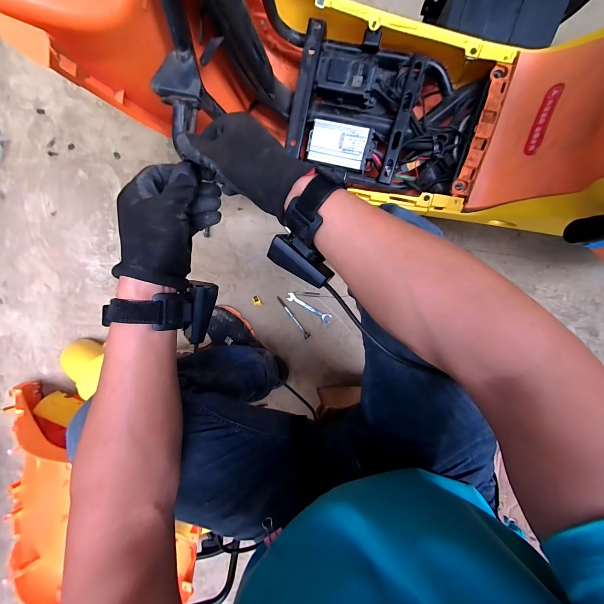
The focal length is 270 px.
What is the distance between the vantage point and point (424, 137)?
18.42 inches

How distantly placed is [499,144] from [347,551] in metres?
0.56

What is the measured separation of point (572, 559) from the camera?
0.13 meters

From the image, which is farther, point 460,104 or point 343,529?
point 460,104

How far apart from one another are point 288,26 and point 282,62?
68 mm

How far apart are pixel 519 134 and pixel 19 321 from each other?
120.2 centimetres

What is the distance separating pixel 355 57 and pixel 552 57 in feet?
0.91

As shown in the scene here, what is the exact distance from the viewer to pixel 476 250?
701 millimetres

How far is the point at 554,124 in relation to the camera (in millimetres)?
357

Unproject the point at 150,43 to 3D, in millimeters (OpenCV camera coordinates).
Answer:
(-148, -252, 265)

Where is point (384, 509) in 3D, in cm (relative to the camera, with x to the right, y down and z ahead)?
(7.5, 18.9, 24.6)

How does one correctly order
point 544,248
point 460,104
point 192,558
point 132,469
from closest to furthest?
point 132,469 → point 460,104 → point 192,558 → point 544,248

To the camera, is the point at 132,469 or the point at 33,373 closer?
the point at 132,469

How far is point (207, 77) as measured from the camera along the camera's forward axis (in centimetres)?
34.7

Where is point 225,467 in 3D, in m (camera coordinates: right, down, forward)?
(-0.095, 0.204, 0.334)

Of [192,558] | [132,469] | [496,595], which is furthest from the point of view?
[192,558]

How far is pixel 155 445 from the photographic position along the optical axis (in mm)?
241

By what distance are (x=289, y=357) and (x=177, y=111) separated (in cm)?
59.5

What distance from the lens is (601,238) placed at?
308 millimetres

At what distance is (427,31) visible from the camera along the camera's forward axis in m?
0.42

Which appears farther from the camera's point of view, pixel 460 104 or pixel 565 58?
pixel 460 104

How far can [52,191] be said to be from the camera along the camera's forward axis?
0.72m

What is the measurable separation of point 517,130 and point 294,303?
1.778 feet
